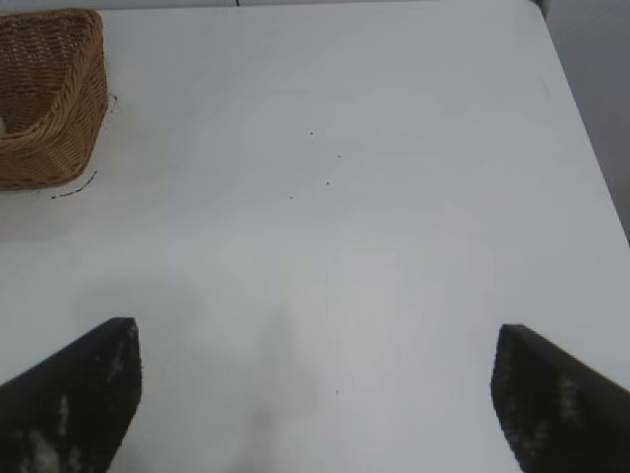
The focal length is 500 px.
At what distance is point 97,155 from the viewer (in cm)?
52.0

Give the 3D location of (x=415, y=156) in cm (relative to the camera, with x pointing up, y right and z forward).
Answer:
(6.9, 9.7, 50.0)

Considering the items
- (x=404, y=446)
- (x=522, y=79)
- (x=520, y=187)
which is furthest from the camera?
(x=522, y=79)

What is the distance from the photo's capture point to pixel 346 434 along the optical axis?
34.5 cm

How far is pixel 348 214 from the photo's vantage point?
18.14 inches

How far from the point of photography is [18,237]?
0.459 meters

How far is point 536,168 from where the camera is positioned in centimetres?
48.5

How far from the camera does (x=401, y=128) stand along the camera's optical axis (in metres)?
0.525

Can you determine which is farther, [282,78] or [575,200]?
[282,78]

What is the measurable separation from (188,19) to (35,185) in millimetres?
310

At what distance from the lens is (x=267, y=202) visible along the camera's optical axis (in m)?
0.474

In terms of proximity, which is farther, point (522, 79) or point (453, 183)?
point (522, 79)

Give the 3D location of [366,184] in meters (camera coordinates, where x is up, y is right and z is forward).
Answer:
(0.039, 0.046, 0.481)

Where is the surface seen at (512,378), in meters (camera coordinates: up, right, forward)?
(-0.034, 0.043, 0.112)

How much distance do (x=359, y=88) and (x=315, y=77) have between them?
0.055 m

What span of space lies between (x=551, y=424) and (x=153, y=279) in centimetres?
37.9

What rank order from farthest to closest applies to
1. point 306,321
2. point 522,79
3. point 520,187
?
point 522,79 → point 520,187 → point 306,321

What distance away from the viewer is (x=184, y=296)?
417 mm

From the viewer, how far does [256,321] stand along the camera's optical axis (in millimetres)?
400

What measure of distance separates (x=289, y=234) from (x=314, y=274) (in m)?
0.048

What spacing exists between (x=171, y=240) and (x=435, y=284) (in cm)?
23.2

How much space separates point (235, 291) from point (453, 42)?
410 millimetres

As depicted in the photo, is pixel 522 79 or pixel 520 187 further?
pixel 522 79
